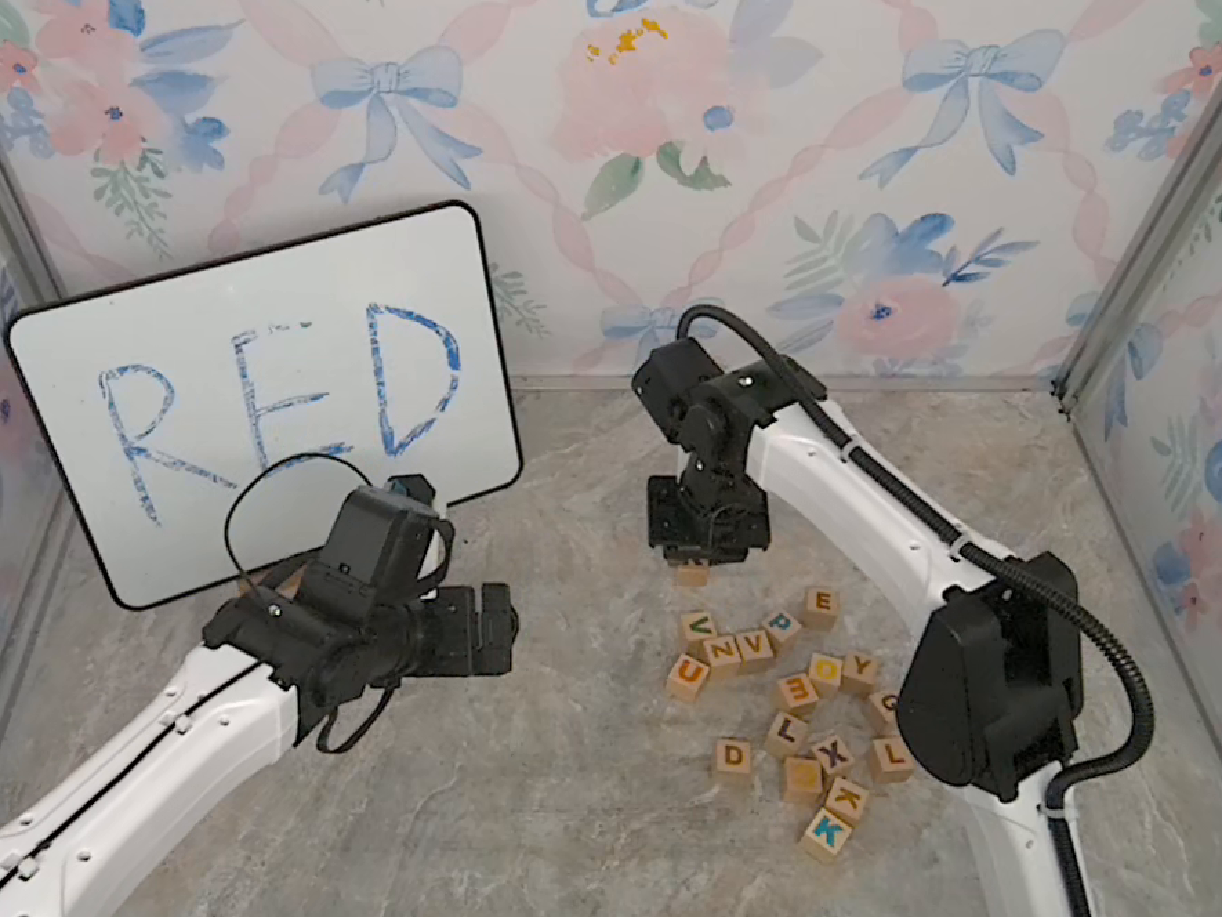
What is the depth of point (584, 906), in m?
0.859
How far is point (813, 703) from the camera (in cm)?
95.2
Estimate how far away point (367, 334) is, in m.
0.953
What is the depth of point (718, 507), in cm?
80.1
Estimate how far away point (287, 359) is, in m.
0.922
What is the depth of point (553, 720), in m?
0.966
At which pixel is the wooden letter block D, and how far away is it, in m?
(732, 753), 0.915 m
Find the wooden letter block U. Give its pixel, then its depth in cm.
(686, 678), 96.1 cm
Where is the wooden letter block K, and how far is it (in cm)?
(827, 833), 87.2 cm
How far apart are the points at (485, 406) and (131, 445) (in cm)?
32.8
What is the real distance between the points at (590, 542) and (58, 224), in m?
0.658
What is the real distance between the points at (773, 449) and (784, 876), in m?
0.405
